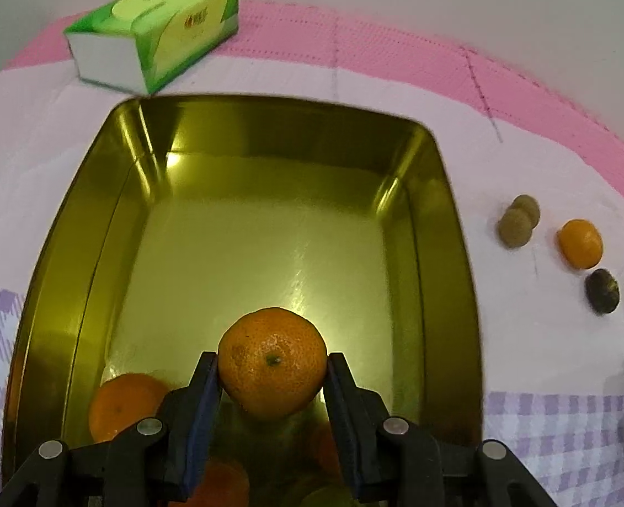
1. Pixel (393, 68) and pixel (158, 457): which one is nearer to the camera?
pixel (158, 457)
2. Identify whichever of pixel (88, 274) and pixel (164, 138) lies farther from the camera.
pixel (164, 138)
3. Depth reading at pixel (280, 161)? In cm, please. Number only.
19.9
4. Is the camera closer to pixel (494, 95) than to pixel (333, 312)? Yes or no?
no
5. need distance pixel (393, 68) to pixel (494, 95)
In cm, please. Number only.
11.8
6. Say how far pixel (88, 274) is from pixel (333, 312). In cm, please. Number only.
12.3
